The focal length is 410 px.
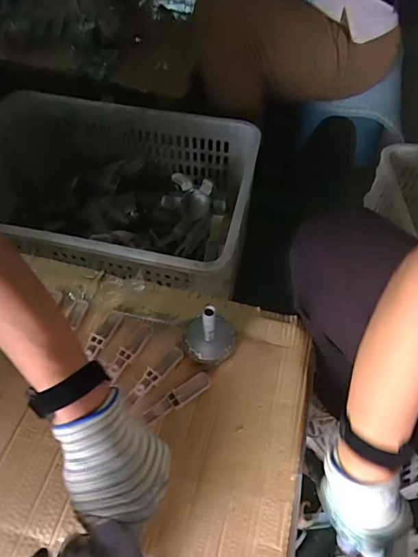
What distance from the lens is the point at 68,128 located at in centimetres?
90.6

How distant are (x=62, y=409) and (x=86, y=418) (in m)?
0.023

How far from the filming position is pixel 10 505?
0.435 m

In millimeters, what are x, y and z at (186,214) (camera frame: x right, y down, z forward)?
(-46, -128, 829)

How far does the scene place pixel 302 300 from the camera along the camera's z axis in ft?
1.653

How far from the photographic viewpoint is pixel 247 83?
98.8 centimetres

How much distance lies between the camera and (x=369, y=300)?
0.472m

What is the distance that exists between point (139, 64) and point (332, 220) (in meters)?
1.019

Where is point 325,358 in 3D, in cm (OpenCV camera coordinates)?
(14.8, 10.2, 52.7)

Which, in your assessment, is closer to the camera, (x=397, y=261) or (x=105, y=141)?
(x=397, y=261)

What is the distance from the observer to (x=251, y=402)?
49.2 cm

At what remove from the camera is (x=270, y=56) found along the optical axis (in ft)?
2.965

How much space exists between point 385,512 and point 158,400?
26.1cm

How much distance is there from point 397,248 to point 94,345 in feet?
1.254

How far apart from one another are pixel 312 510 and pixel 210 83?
96.6 cm

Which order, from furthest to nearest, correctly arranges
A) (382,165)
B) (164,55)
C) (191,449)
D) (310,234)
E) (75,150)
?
(164,55), (75,150), (382,165), (310,234), (191,449)

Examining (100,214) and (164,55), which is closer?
(100,214)

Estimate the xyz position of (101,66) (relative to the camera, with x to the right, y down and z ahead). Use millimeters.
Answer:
(-238, -468, 916)

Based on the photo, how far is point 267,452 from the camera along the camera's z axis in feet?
1.513

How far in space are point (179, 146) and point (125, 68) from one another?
62.0cm

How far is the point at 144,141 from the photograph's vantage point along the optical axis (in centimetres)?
87.2

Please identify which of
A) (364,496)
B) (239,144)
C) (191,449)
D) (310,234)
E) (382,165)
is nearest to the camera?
(364,496)

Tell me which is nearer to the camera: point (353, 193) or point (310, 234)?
point (310, 234)
